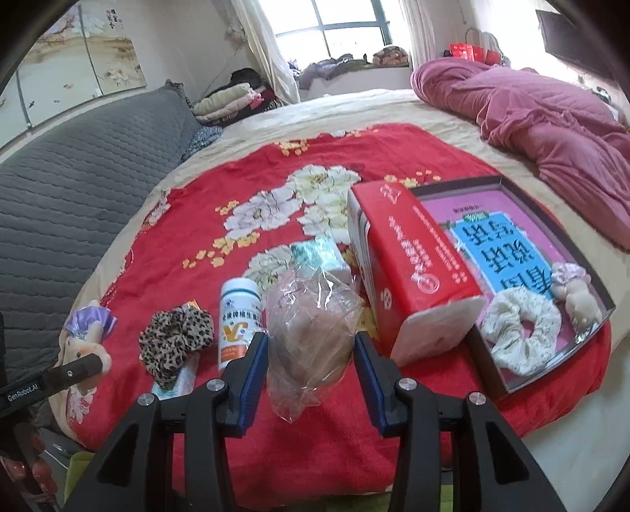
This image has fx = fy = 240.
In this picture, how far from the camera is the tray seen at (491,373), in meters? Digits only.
0.148
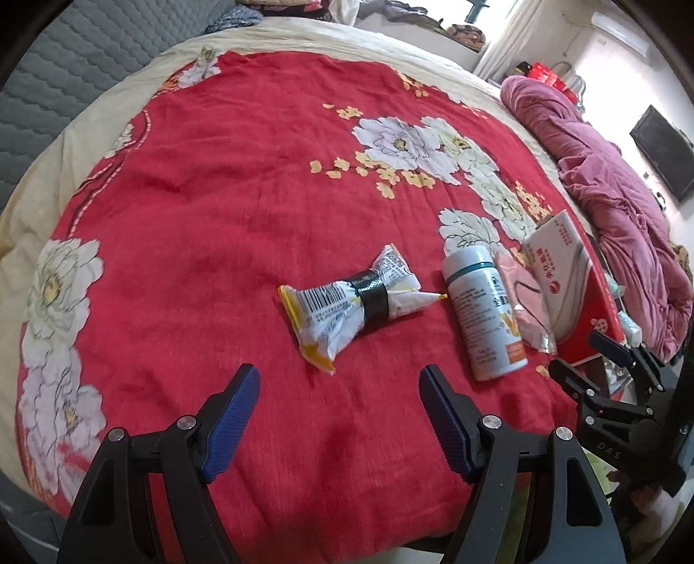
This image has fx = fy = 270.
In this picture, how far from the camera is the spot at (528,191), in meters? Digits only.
0.403
